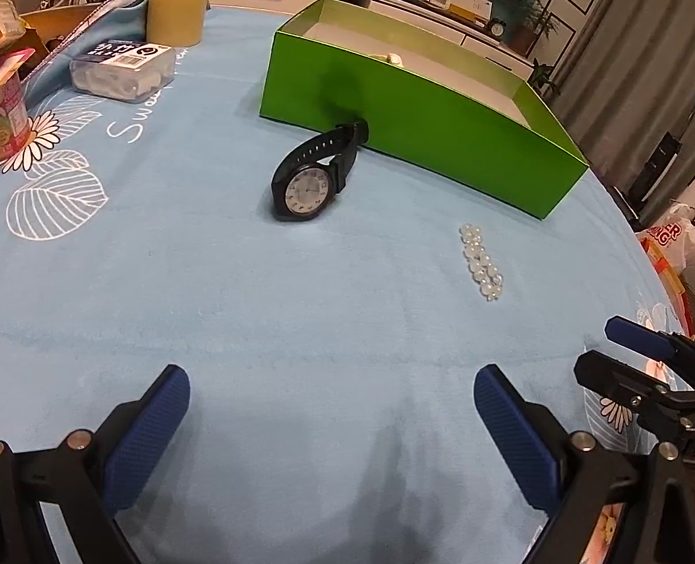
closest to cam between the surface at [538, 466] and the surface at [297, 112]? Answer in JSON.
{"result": "surface at [538, 466]"}

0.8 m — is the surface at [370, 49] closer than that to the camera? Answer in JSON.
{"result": true}

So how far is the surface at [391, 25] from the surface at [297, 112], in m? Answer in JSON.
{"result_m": 0.213}

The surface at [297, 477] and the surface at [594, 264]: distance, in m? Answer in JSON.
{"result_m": 0.334}

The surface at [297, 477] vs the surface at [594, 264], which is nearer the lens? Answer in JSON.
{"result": "surface at [297, 477]"}

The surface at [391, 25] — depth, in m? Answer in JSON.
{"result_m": 0.329}

